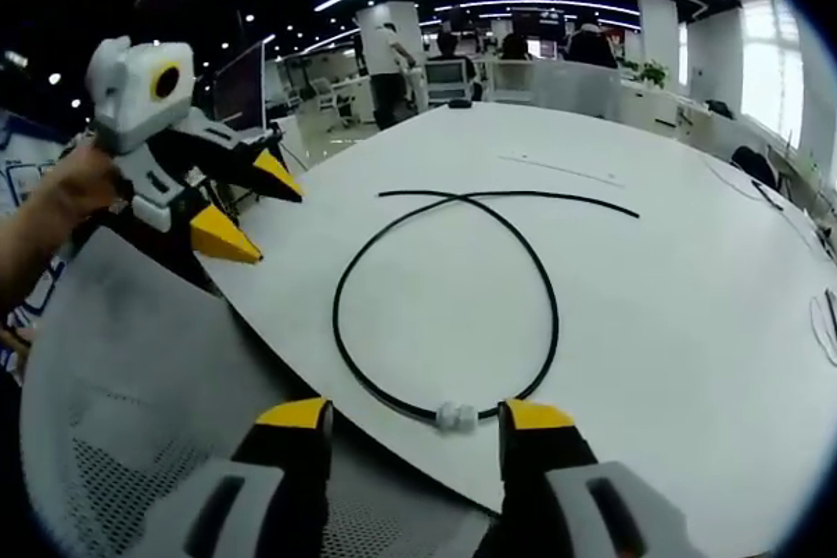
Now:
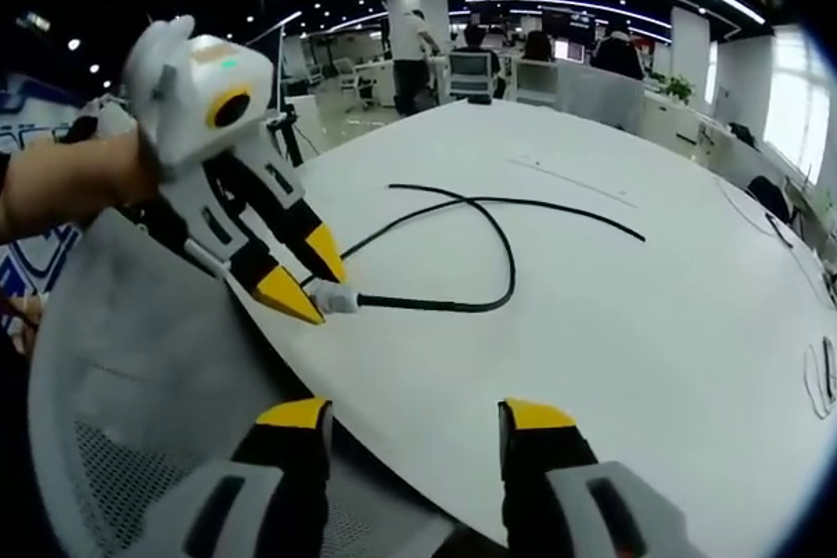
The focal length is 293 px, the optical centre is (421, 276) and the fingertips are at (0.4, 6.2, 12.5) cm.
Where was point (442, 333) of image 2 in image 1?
[445, 323]
